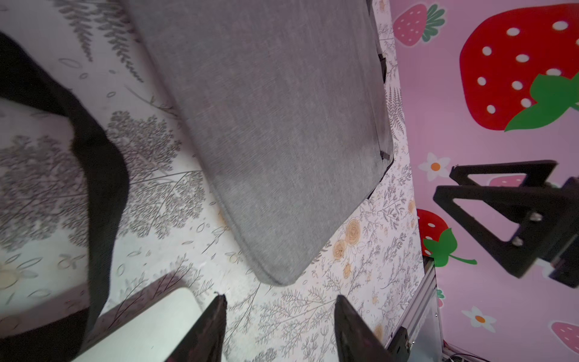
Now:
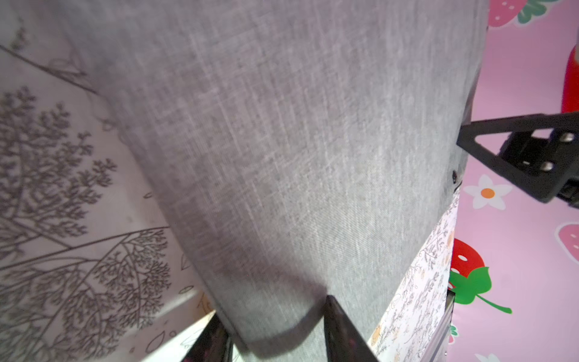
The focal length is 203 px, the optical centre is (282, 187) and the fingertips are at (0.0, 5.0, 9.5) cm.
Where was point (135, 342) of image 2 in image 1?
[192, 224]
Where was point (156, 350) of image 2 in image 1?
[201, 232]
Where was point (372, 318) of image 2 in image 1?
[318, 236]
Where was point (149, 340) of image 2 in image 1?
[197, 225]
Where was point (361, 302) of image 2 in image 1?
[305, 219]
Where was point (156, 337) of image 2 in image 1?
[201, 225]
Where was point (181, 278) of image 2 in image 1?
[209, 196]
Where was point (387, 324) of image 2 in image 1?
[357, 265]
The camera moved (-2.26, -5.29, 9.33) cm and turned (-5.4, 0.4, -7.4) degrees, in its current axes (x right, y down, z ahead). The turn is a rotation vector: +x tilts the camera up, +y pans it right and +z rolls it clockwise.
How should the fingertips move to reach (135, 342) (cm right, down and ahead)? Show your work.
Same point in image 1: (192, 224)
Lens distortion: small
Without the rotation = (192, 224) rotated by (5.4, -0.4, 7.4) degrees = (188, 193)
Shift in y = 193 - 342 = -149 px
Pixels from centre = 193 - 187 = 6 px
Depth = (focal length × move down - pixels from centre × move ahead) / shift = (203 × (-5.29) - 6 × 9.33) / (-149) = (-1073.87 - 55.98) / (-149) = -1129.85 / (-149) = 7.6 cm
Right of the camera ≈ -5.5 cm
Down from the camera ≈ 5.4 cm
From the fingertips = (right, down, depth) - fingertips = (-5.5, 5.4, 7.6) - (0.0, 5.0, 9.5) = (-5.5, 0.4, -1.9) cm
Is that point where the fingertips would close? no
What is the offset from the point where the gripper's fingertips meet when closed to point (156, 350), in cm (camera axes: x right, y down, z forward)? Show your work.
Same point in image 1: (201, 232)
Lens distortion: small
Without the rotation = (201, 232) rotated by (5.4, -0.4, 7.4) degrees = (197, 202)
Shift in y = 202 - 350 = -148 px
Pixels from centre = 202 - 187 = 15 px
Depth = (focal length × move down - pixels from centre × move ahead) / shift = (203 × (-5.29) - 15 × 9.33) / (-148) = (-1073.87 - 139.95) / (-148) = -1213.82 / (-148) = 8.2 cm
Right of the camera ≈ -5.1 cm
Down from the camera ≈ 6.2 cm
From the fingertips = (right, down, depth) - fingertips = (-5.1, 6.2, 8.2) - (0.0, 5.0, 9.5) = (-5.1, 1.2, -1.3) cm
Is that point where the fingertips would close? no
